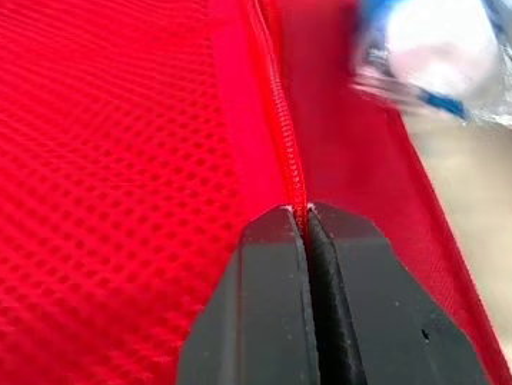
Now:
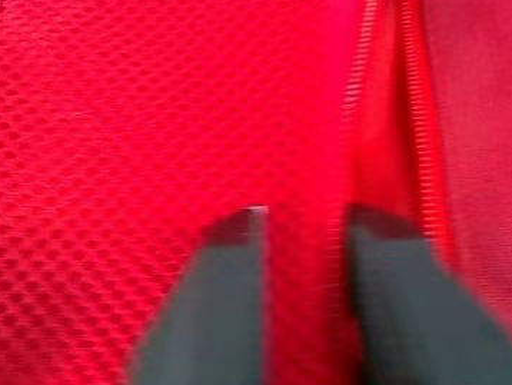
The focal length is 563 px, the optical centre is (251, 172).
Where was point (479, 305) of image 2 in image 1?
on the gripper
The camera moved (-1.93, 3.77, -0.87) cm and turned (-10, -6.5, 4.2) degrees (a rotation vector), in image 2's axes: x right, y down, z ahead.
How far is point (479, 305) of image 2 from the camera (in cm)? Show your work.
Match in image 1: it moves with the camera, so can't triangulate
Estimated depth ≈ 6.5 cm
